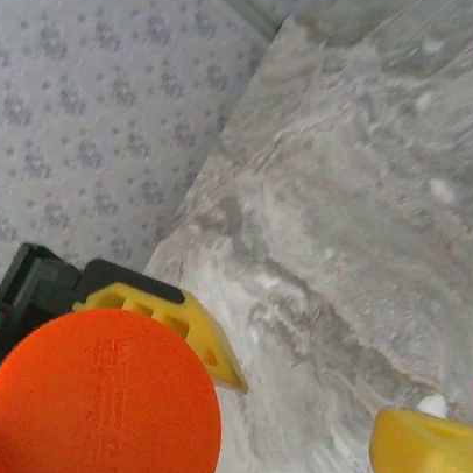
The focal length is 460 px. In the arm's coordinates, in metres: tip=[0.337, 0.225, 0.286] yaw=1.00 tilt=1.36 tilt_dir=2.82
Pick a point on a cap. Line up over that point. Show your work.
Cap: pixel (101, 425)
Spot straight below the gripper: (176, 434)
Error right in the image ≈ -0.008 m
Error up in the image ≈ 0.001 m
Image right, in the arm's axes = (cos(yaw), sin(yaw)) = (cos(1.00), sin(1.00)) = (0.540, 0.841)
Image up, in the arm's axes = (-sin(yaw), cos(yaw)) = (-0.841, 0.540)
Move = error right * image right + error up * image up = -0.008 * (0.540, 0.841) + 0.001 * (-0.841, 0.540) = (-0.005, -0.006) m
Goal = tip + move = (0.337, 0.225) + (-0.005, -0.006) = (0.332, 0.219) m
Distance to move = sqrt((-0.005)^2 + (-0.006)^2) = 0.008 m
Lined up already (within 0.02 m)? 0.008 < 0.02, so yes
